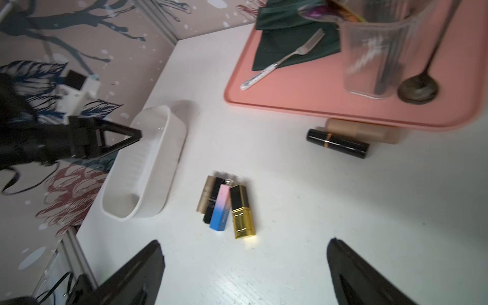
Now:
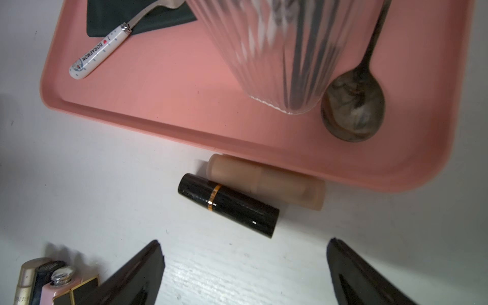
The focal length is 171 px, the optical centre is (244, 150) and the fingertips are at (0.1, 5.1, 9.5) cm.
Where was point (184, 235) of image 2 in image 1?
[305, 164]
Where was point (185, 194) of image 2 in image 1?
[310, 138]
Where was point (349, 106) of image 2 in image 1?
[414, 88]
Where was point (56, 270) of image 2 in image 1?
[225, 179]
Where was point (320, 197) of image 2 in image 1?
[396, 136]
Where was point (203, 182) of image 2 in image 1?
[321, 131]
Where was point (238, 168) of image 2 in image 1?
[344, 124]
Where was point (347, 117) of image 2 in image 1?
[413, 93]
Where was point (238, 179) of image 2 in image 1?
[343, 129]
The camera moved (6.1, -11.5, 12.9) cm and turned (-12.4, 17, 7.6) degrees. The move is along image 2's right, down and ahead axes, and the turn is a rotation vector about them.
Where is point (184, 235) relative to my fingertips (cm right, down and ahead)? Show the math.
Match in image 1: (305, 164)
Lens distortion: small
Corrected for the turn = (305, 164) rotated by (12.4, -17, -7.6) degrees = (251, 122)
Parallax in y = 122 - 235 = -113 px
Pixels from centre = 122 - 150 = -28 px
Depth = (focal length * move down - pixels from centre * move ahead) / parallax = (171 * (-11.5) - (-28) * 12.9) / (-113) = (-1966.5 - (-361.2)) / (-113) = -1605.3 / (-113) = 14.2 cm
Right of the camera ≈ -5.0 cm
Down from the camera ≈ 6.6 cm
Offset = (right, down, depth) - fingertips = (-5.0, 6.6, 14.2) - (0.1, 5.1, 9.5) = (-5.1, 1.5, 4.7) cm
Between the fingers? no
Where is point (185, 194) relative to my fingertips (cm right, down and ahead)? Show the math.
Match in image 1: (310, 138)
Lens distortion: small
Corrected for the turn = (310, 138) rotated by (12.4, -17, -7.6) degrees = (253, 96)
Parallax in y = 96 - 194 = -98 px
Pixels from centre = 96 - 150 = -54 px
Depth = (focal length * move down - pixels from centre * move ahead) / parallax = (171 * (-11.5) - (-54) * 12.9) / (-98) = (-1966.5 - (-696.6)) / (-98) = -1269.9 / (-98) = 13.0 cm
Right of the camera ≈ -4.5 cm
Down from the camera ≈ 3.1 cm
Offset = (right, down, depth) - fingertips = (-4.5, 3.1, 13.0) - (0.1, 5.1, 9.5) = (-4.6, -2.0, 3.5) cm
Between the fingers? no
